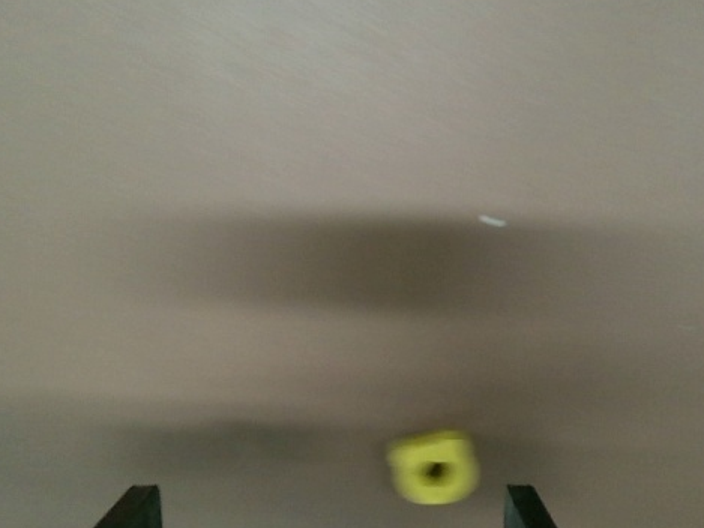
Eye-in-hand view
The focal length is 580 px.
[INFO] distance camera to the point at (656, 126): 18.5 cm
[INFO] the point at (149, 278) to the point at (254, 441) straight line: 6.9 cm
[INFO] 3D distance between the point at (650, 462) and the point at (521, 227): 10.2 cm
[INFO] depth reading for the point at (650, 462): 20.8 cm
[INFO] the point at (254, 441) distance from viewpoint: 21.0 cm
